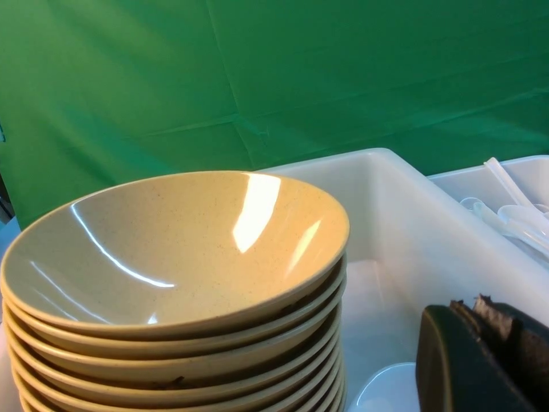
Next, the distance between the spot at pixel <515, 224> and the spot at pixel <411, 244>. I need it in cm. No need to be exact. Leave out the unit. 14
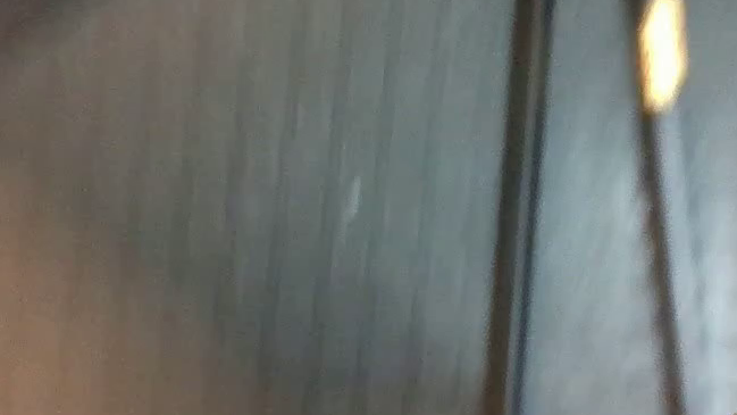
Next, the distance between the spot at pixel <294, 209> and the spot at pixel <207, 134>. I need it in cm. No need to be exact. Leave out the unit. 3
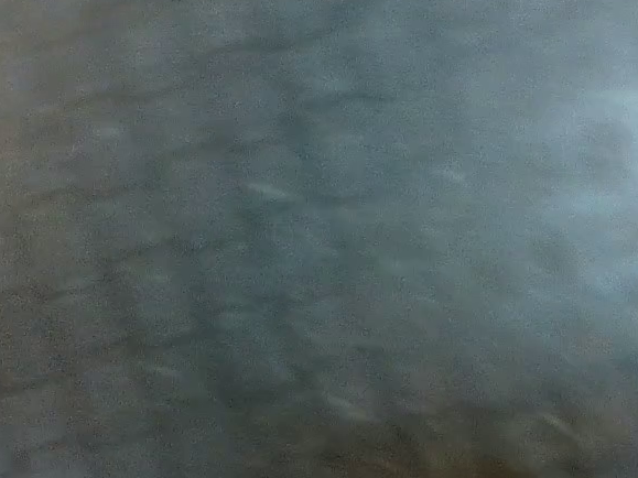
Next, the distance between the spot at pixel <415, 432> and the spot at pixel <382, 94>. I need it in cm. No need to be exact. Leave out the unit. 5
